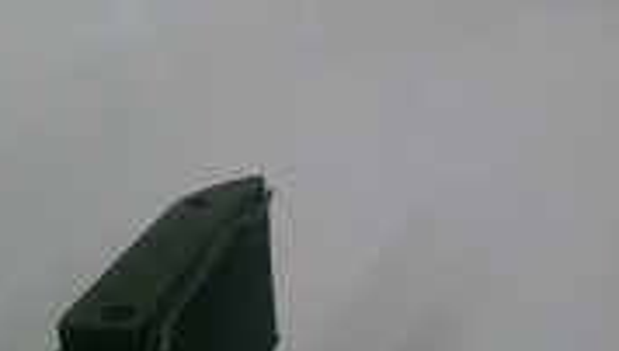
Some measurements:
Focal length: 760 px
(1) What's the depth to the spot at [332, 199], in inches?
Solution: That's 7.6 inches.
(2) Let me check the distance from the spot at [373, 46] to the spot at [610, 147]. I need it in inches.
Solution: Close to 3.0 inches.
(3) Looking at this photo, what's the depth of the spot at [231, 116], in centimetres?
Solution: About 20.6 centimetres from the camera.
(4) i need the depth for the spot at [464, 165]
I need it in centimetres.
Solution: 20.1 centimetres.
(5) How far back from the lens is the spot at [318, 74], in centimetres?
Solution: The spot at [318, 74] sits about 21.6 centimetres away.
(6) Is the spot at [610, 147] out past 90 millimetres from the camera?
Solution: yes
